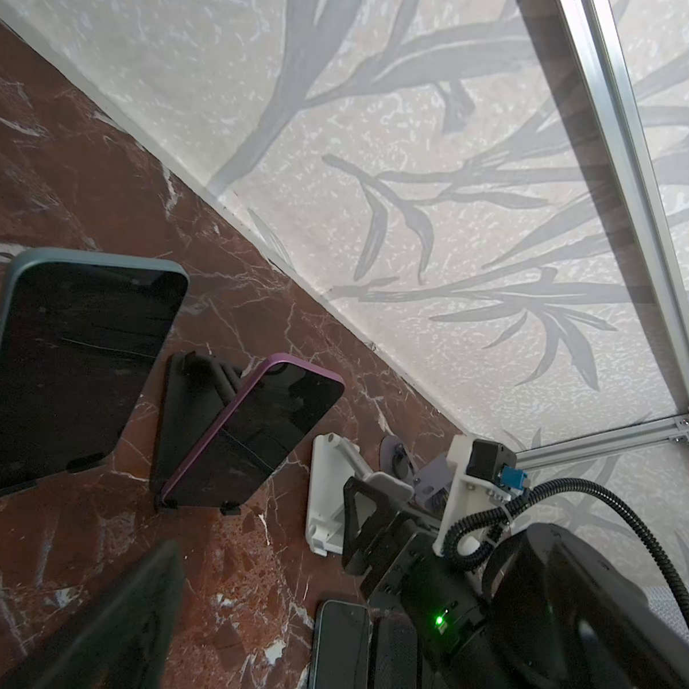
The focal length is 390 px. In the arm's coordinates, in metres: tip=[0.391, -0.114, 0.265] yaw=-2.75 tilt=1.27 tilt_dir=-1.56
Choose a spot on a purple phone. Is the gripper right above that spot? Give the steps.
Purple phone: pixel (256, 435)
Where the gripper would land: (20, 614)
Gap right in the picture ≈ 0.073 m
Gap up in the picture ≈ 0.100 m
Picture right, in the arm's axes = (cos(yaw), sin(yaw)) = (cos(-2.75), sin(-2.75)) = (-0.924, -0.382)
Picture up, in the arm's axes = (-sin(yaw), cos(yaw)) = (0.382, -0.924)
Move = gap right * picture right + gap up * picture up = 0.073 * (-0.924, -0.382) + 0.100 * (0.382, -0.924) = (-0.029, -0.120) m
New position = tip + move = (0.391, -0.114) + (-0.029, -0.120) = (0.362, -0.234) m
Length of the move = sqrt((-0.029)^2 + (-0.120)^2) = 0.123 m
Lined up (within 0.02 m)? 0.123 >= 0.02, so no
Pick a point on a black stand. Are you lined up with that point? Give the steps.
Black stand: pixel (184, 405)
Where the gripper would land: (20, 614)
Gap right in the picture ≈ 0.055 m
Gap up in the picture ≈ 0.144 m
Picture right, in the arm's axes = (cos(yaw), sin(yaw)) = (cos(-2.75), sin(-2.75)) = (-0.924, -0.382)
Picture up, in the arm's axes = (-sin(yaw), cos(yaw)) = (0.382, -0.924)
Move = gap right * picture right + gap up * picture up = 0.055 * (-0.924, -0.382) + 0.144 * (0.382, -0.924) = (0.004, -0.154) m
New position = tip + move = (0.391, -0.114) + (0.004, -0.154) = (0.395, -0.268) m
Length of the move = sqrt(0.004^2 + (-0.154)^2) = 0.154 m
Lined up (within 0.02 m)? 0.154 >= 0.02, so no
